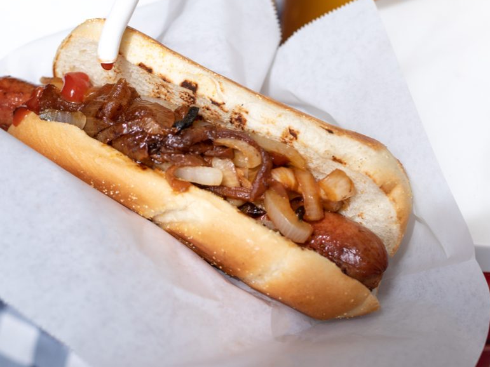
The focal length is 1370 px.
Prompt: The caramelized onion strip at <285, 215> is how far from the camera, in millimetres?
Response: 519 millimetres

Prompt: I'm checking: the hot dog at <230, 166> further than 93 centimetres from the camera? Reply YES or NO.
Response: NO

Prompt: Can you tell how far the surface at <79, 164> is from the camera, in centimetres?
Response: 53.7 centimetres

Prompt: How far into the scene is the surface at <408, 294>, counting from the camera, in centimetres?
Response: 53.5 centimetres

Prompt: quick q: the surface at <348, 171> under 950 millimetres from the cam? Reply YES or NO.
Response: YES

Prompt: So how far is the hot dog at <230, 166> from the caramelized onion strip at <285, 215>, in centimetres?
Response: 3.0 centimetres

